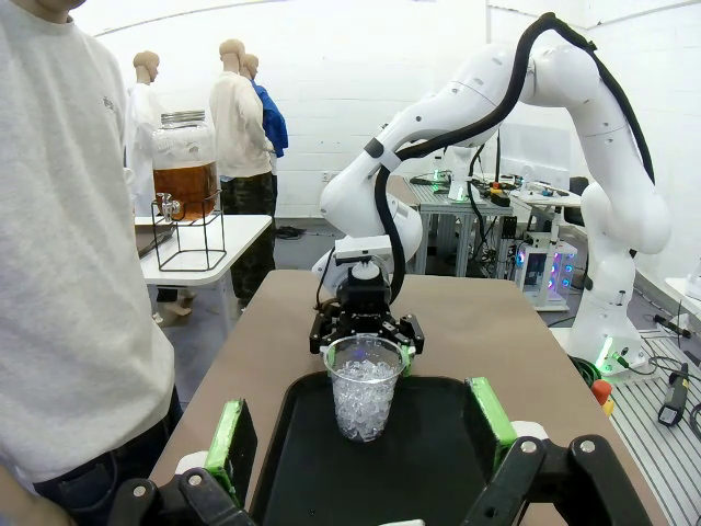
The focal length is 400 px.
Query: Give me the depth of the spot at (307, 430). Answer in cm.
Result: 46.1 cm
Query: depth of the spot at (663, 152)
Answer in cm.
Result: 229.8 cm
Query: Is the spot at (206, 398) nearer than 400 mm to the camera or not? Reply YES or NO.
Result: NO
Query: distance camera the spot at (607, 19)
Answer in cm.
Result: 263.5 cm
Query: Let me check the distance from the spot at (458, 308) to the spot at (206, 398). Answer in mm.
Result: 505 mm
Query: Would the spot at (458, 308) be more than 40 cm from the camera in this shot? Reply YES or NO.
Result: YES
